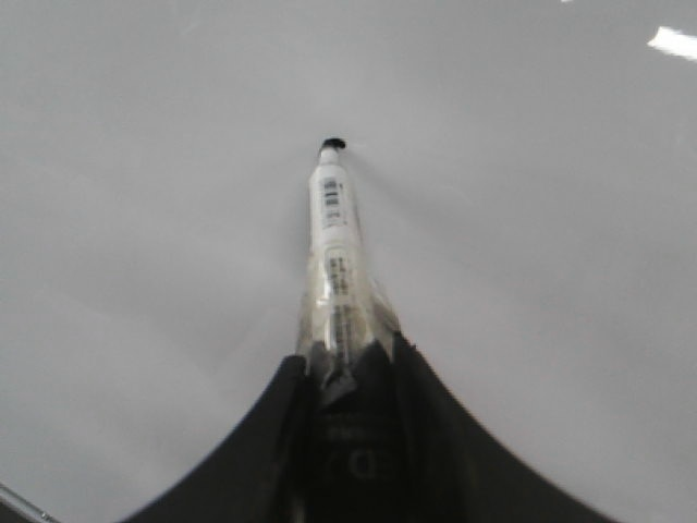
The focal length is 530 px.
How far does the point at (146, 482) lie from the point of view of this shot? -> 31.4 centimeters.
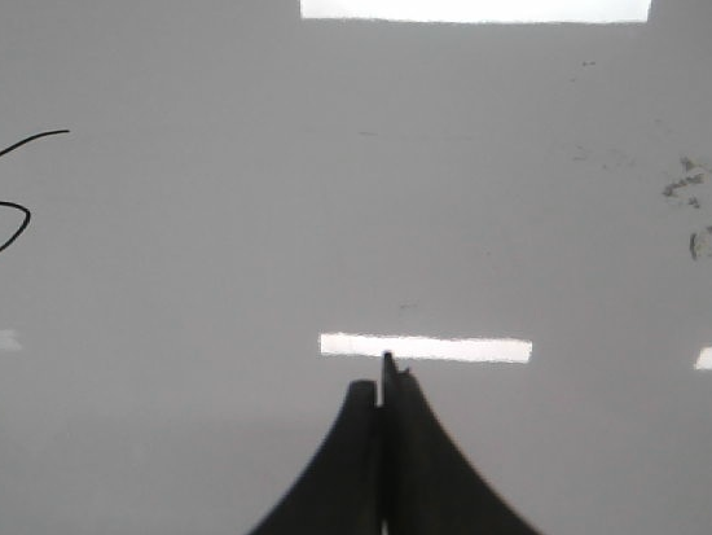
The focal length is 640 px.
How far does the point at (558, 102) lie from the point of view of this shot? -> 35.7 centimeters.
